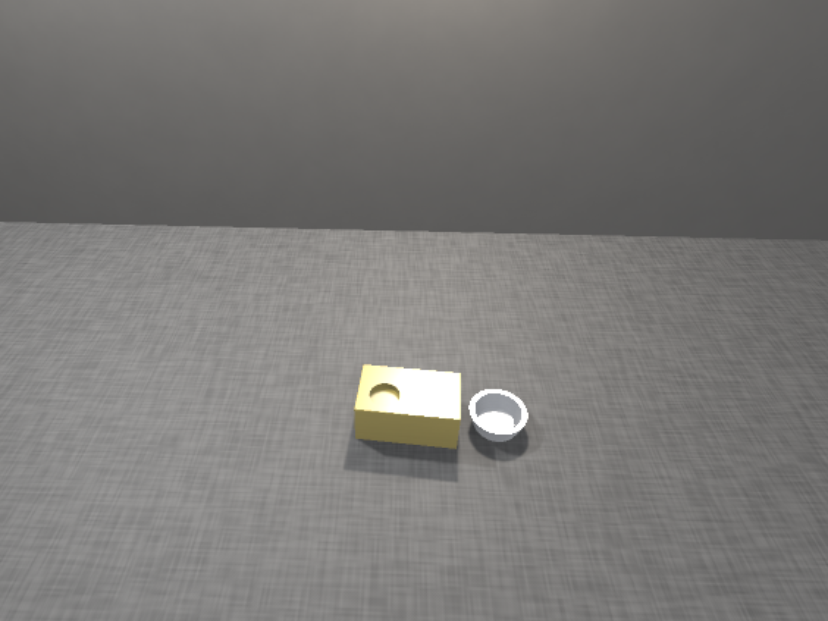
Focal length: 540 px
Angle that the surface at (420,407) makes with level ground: 1°
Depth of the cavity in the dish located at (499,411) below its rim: 0.6 inches
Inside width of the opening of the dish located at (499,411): 1.7 inches
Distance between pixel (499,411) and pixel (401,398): 4.1 inches
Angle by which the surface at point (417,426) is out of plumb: 0°
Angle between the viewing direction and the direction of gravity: 50°
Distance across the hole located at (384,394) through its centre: 1.1 inches
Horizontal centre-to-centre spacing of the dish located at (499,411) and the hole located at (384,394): 4.1 inches
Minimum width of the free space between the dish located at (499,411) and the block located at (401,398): 0.4 inches
